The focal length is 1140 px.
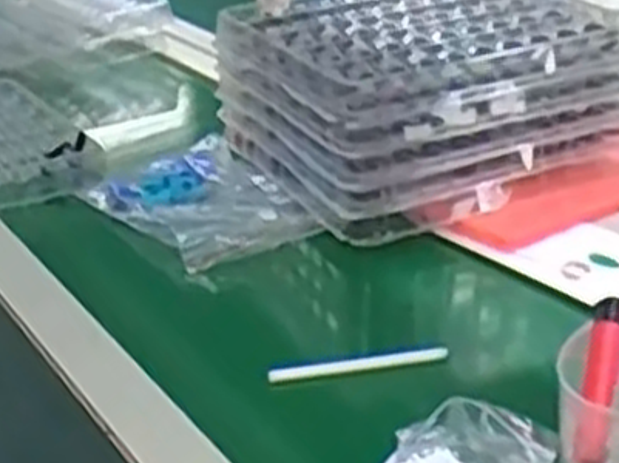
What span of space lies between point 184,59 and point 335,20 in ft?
1.206

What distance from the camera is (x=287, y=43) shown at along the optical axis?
882mm

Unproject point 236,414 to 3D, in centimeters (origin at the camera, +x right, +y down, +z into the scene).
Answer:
(-5.6, 14.0, 87.6)

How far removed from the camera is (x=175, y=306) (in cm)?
82.9

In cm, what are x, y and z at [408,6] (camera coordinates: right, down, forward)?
(8.0, -18.2, 92.6)

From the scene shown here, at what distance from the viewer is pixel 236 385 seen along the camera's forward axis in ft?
2.841

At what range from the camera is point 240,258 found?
0.819 m

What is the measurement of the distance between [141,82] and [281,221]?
1.382 ft

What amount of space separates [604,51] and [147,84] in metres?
0.532

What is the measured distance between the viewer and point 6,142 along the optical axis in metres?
0.983

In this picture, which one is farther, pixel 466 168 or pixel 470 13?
pixel 470 13

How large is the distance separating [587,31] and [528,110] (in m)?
0.081

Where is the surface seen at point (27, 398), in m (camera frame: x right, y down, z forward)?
(-0.158, 0.094, 0.632)

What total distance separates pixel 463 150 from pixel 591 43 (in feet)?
0.427

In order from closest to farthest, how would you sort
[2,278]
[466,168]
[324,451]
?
[2,278]
[466,168]
[324,451]

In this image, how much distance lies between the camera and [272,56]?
88.5 cm

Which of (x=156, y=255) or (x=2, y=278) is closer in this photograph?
(x=2, y=278)

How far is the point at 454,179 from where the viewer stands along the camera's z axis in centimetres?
81.0

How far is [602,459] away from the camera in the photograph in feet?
1.772

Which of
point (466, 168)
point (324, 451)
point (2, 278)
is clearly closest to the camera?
point (2, 278)

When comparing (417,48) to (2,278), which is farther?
(417,48)

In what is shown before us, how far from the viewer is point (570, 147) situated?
849 mm

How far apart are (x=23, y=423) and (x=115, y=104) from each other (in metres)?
0.651
